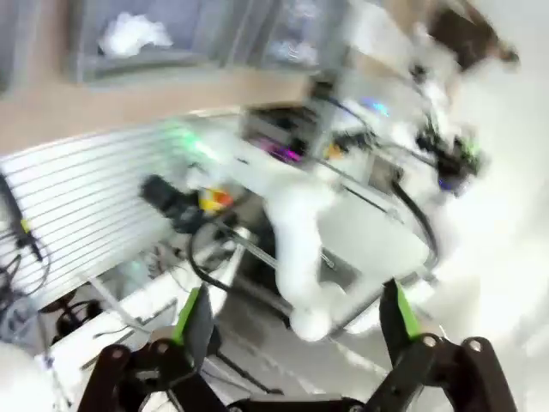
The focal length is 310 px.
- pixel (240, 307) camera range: 3.27 m
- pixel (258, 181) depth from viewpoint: 0.80 m
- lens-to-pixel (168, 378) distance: 0.09 m
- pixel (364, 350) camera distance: 3.10 m
